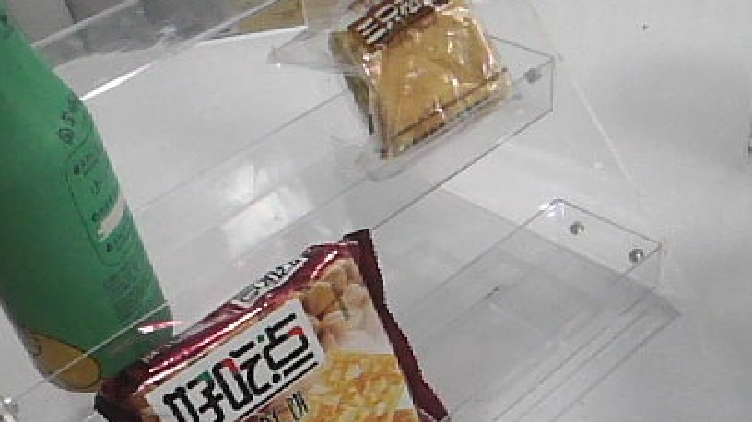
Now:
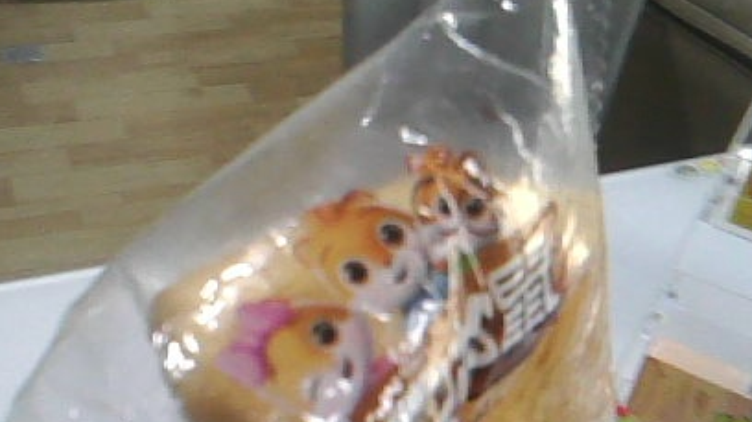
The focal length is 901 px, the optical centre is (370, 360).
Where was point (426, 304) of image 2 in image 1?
out of view
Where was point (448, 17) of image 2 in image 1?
out of view
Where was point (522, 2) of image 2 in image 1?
out of view
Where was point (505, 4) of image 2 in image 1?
out of view
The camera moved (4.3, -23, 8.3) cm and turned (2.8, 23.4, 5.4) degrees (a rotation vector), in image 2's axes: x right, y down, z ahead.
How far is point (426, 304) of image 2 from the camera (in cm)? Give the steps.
Match in image 1: out of view, so can't triangulate
Estimated depth: about 10.3 cm
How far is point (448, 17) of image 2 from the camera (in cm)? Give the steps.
Match in image 1: out of view, so can't triangulate
Estimated depth: about 12.7 cm
